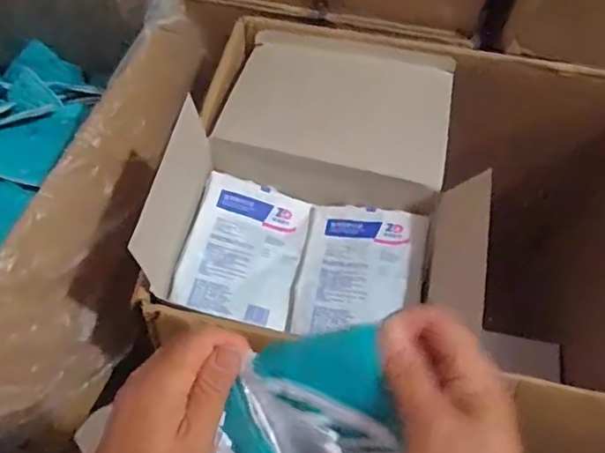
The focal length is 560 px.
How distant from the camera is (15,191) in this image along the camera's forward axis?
0.629 meters

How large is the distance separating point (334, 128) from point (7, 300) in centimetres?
39.7

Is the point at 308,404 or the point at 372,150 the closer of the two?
the point at 308,404

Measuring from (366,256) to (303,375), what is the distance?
0.312 m

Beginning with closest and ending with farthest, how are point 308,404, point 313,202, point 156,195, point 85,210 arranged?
point 308,404 < point 156,195 < point 85,210 < point 313,202

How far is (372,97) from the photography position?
0.697m

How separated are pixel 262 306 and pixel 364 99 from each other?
291 millimetres

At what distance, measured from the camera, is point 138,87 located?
0.660 meters

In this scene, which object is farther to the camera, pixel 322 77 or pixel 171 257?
pixel 322 77

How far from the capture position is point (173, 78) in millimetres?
710

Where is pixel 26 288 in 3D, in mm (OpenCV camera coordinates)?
(-269, 60, 542)

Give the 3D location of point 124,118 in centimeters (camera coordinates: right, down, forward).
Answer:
(-20.8, -12.6, 65.1)

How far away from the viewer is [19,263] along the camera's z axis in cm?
54.1

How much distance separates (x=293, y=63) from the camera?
71.7 centimetres

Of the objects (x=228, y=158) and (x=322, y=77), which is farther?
(x=322, y=77)

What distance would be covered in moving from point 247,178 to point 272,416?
38.9cm

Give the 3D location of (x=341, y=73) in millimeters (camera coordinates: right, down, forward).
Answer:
(50, -197, 716)

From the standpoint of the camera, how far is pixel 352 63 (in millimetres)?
724

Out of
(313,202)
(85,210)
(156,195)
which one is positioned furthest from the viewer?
(313,202)

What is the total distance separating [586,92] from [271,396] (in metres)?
0.586

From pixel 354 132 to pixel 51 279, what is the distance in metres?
0.371

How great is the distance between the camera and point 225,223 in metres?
0.631

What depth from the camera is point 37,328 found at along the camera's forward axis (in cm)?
54.6
